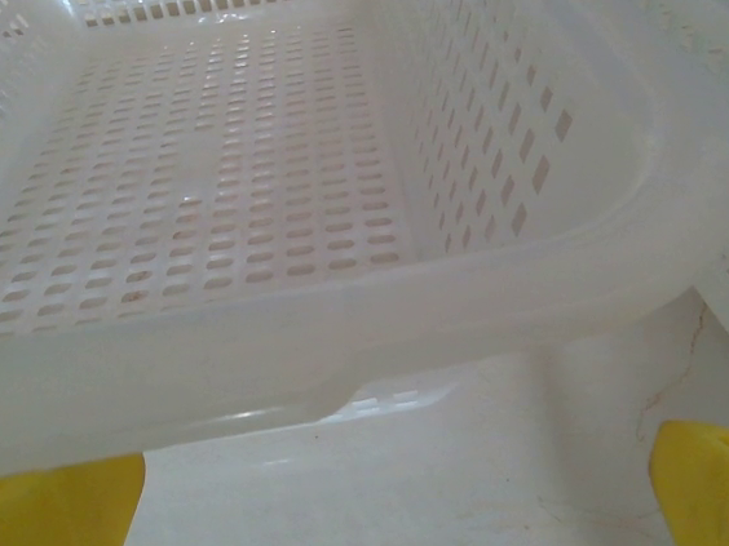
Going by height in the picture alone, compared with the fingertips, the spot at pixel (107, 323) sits higher.
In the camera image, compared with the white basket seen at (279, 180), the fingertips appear lower.
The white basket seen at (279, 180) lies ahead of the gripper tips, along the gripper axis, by 15 centimetres.
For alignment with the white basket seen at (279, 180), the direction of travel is left.
